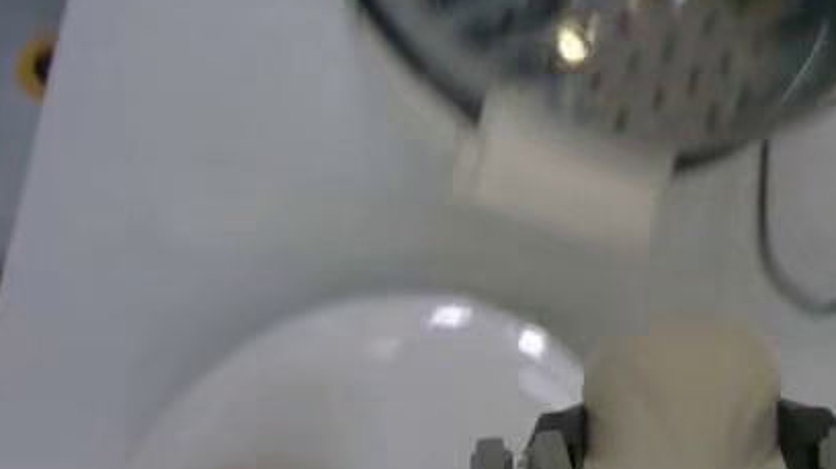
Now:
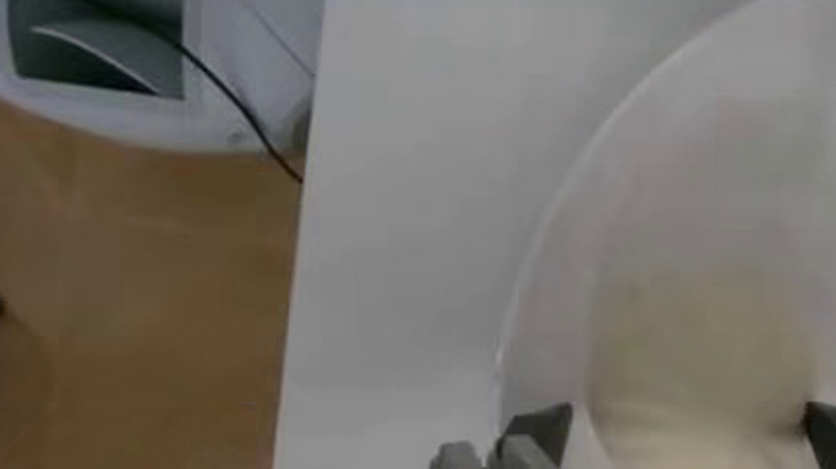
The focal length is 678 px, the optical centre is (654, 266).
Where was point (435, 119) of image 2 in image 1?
[72, 388]
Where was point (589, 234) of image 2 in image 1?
[172, 458]
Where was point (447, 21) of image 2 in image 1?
[85, 328]
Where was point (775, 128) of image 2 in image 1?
[301, 386]
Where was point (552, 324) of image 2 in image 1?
out of view
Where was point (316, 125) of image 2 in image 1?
out of view
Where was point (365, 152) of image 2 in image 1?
[15, 412]
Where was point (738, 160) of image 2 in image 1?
[277, 406]
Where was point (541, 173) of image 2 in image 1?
[149, 416]
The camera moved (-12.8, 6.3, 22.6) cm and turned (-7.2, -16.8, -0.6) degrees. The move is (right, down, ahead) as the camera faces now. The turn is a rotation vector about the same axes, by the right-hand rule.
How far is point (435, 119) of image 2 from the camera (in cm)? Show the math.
In image 1: (72, 388)
Lens distortion: too large to triangulate
Depth by eye ≈ 23.4 cm
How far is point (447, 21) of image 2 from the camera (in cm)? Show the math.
In image 1: (85, 328)
Lens distortion: too large to triangulate
Depth by eye ≈ 23.2 cm
